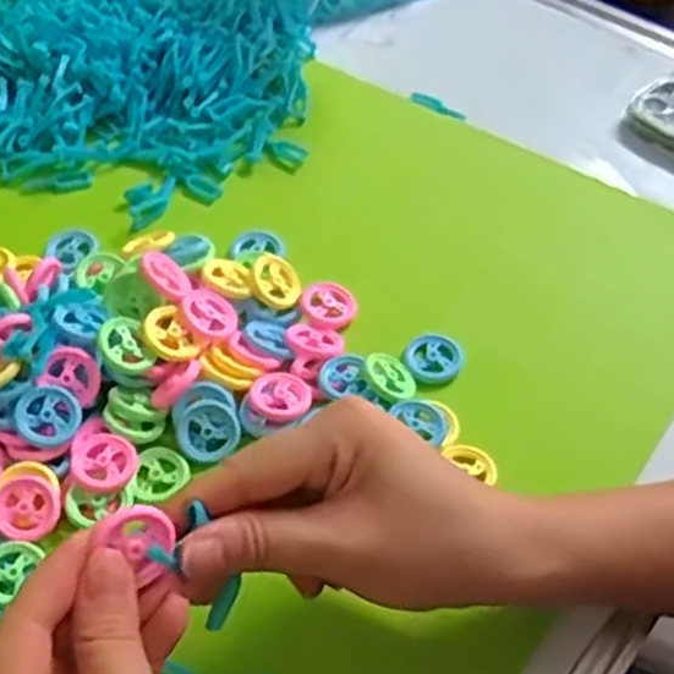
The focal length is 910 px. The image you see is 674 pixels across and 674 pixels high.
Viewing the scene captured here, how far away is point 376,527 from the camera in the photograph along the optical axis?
31.1 cm

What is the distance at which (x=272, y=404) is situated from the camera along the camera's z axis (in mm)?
434

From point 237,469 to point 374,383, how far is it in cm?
14.0

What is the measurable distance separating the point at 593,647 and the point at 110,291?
0.28 m

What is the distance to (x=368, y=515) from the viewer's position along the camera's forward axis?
0.31 meters

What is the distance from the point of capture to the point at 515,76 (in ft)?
2.09

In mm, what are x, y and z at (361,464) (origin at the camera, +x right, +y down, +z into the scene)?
(8, 45, 315)

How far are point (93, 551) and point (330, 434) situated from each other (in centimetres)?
8.8

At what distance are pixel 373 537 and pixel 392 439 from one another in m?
0.04

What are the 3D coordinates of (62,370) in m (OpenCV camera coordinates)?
(-0.130, 0.017, 0.431)

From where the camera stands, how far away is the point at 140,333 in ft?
1.44

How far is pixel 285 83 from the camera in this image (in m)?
0.58

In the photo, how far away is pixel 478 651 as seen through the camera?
380mm

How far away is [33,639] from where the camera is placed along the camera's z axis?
0.27 m

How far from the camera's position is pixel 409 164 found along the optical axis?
56.0cm

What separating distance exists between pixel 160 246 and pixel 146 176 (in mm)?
62

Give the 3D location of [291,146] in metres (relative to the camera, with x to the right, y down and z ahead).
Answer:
(-0.028, -0.110, 0.558)
